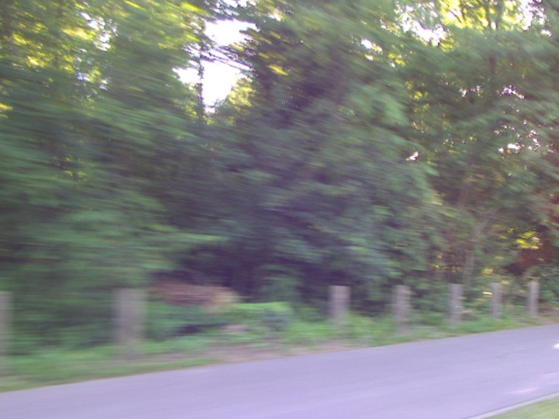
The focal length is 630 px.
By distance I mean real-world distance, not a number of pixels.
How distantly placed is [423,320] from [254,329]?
442 centimetres

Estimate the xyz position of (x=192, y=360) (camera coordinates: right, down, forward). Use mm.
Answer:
(-1089, 1809, 7655)

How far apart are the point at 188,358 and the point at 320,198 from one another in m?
4.24

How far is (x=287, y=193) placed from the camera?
11162 millimetres

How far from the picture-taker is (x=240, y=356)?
815 cm

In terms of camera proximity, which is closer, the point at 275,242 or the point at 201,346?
the point at 201,346

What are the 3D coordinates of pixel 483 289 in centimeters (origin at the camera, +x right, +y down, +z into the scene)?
(469, 179, 1447)

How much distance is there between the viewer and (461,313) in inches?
531

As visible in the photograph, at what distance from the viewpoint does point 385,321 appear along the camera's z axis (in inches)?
448

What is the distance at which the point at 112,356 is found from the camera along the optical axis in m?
7.26

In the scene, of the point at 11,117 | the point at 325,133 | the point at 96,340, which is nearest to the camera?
the point at 96,340

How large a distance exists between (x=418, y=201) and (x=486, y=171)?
5.27 meters

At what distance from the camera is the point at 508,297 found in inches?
604

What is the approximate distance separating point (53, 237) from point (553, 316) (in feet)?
37.1

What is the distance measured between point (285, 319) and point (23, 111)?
17.1 ft

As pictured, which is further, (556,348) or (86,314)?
(556,348)

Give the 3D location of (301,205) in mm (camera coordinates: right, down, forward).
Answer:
(406, -66, 11902)

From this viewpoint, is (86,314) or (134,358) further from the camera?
(86,314)

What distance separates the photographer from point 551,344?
33.8 feet

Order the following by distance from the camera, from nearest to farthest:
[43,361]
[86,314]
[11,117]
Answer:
[43,361] < [86,314] < [11,117]

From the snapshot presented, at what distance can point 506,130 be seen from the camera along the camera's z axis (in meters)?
14.0

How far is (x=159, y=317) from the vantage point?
872 cm

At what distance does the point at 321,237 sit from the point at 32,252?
17.3ft
